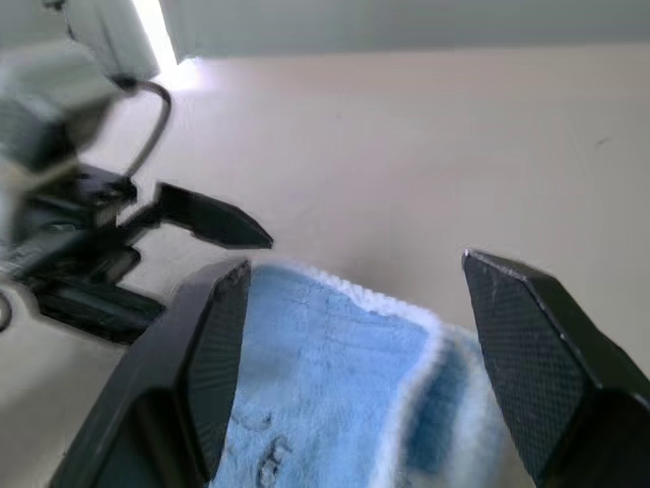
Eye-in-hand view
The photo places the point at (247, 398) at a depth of 19.6cm.
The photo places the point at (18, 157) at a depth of 15.7cm.
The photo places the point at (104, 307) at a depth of 15.8cm.
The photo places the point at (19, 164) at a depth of 16.0cm.
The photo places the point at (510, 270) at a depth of 8.1cm.
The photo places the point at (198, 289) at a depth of 7.6cm.
